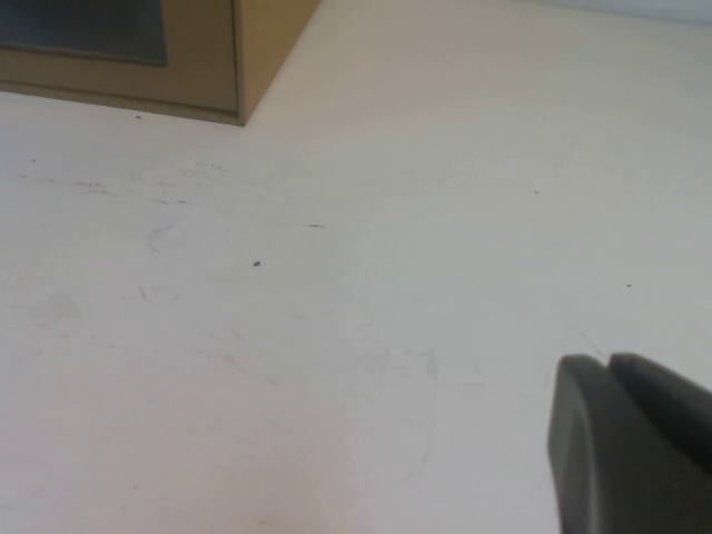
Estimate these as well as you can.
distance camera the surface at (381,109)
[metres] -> 0.49
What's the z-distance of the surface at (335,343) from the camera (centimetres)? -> 31
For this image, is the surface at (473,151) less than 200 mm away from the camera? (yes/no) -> No.
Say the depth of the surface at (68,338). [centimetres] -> 30
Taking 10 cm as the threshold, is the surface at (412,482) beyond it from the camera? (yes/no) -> Yes.
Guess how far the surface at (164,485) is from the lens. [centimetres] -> 25
